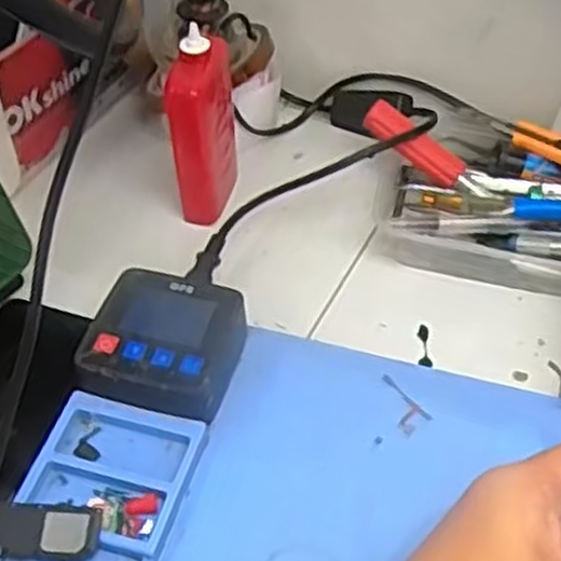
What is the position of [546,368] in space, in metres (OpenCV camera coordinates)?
(0.143, 0.047, 0.446)

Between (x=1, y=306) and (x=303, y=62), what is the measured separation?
268mm

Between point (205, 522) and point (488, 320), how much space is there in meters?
0.199

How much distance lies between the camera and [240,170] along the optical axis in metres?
0.554

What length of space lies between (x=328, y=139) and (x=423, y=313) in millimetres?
166

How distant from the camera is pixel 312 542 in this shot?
371mm

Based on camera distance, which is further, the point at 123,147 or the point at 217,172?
the point at 123,147

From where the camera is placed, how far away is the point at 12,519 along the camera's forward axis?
1.209 ft

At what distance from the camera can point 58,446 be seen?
1.292 feet

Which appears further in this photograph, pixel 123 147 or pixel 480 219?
pixel 123 147

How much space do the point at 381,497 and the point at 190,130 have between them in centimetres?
22.6

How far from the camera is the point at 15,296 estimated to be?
0.478 m

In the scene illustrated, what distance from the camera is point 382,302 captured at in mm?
479

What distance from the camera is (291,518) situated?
1.236 feet

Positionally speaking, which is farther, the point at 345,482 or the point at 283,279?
the point at 283,279

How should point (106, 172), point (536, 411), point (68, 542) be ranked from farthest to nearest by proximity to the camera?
point (106, 172) > point (536, 411) > point (68, 542)

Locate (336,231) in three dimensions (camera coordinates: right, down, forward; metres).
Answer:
(0.034, -0.030, 0.510)

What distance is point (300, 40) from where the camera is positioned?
0.586 metres

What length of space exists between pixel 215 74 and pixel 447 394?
0.712 ft

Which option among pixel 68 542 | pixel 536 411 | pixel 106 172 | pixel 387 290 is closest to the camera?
pixel 68 542

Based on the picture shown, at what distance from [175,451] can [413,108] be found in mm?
285

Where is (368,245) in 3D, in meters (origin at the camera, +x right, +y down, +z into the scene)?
(0.053, -0.021, 0.503)

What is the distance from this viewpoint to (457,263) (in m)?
0.491
